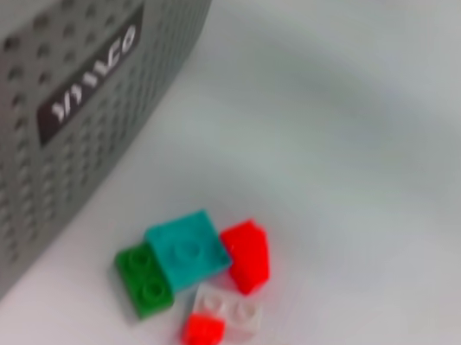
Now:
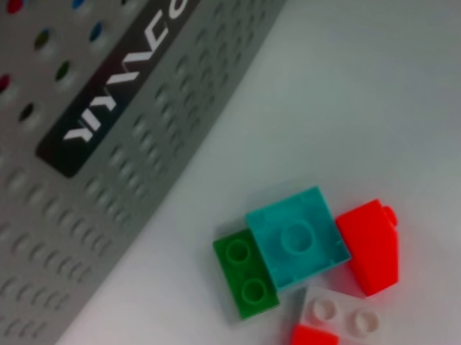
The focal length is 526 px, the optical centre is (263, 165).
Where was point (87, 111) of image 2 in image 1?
[68, 93]
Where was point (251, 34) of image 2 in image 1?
[155, 89]
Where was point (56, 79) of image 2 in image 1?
[63, 60]
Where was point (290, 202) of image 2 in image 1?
[182, 222]
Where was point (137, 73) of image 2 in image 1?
[96, 80]
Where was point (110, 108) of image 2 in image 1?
[77, 99]
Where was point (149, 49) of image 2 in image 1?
[107, 65]
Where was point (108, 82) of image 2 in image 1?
[83, 78]
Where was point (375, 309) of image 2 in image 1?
[252, 302]
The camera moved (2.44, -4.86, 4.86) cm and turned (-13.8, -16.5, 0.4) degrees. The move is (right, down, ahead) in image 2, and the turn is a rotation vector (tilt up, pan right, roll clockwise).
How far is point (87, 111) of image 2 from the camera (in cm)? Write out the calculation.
In image 1: (68, 93)
Lens distortion: small
Corrected for the turn = (68, 93) rotated by (13.8, 16.5, -0.4) degrees = (221, -34)
Shift in y = -34 − 111 = -145 px
Pixels from centre = -34 − 165 = -199 px
Depth = (focal length × move down − pixels from centre × move ahead) / shift = (526 × (-4.86) − (-199) × 4.86) / (-145) = (-2556.36 − (-967.14)) / (-145) = -1589.22 / (-145) = 11.0 cm
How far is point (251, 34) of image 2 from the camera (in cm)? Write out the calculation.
In image 1: (155, 89)
Lens distortion: small
Corrected for the turn = (155, 89) rotated by (13.8, 16.5, -0.4) degrees = (306, -46)
Shift in y = -46 − 34 = -80 px
Pixels from centre = -46 − 165 = -211 px
Depth = (focal length × move down − pixels from centre × move ahead) / shift = (526 × (-4.86) − (-211) × 4.86) / (-80) = (-2556.36 − (-1025.46)) / (-80) = -1530.9 / (-80) = 19.1 cm
